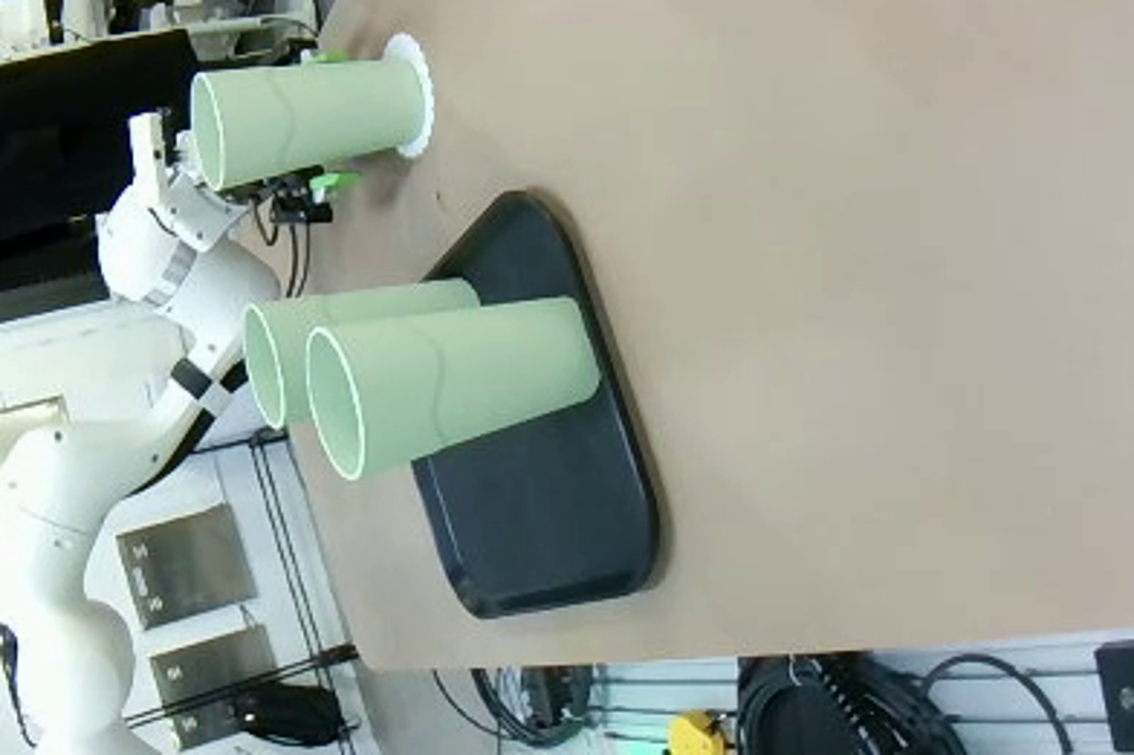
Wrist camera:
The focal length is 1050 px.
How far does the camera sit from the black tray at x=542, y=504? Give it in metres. 0.73 metres.
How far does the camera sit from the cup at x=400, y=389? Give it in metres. 0.55 metres.
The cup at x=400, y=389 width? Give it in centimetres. 7 centimetres.
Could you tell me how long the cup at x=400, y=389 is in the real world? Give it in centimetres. 17 centimetres.
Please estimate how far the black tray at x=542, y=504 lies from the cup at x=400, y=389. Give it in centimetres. 21 centimetres.
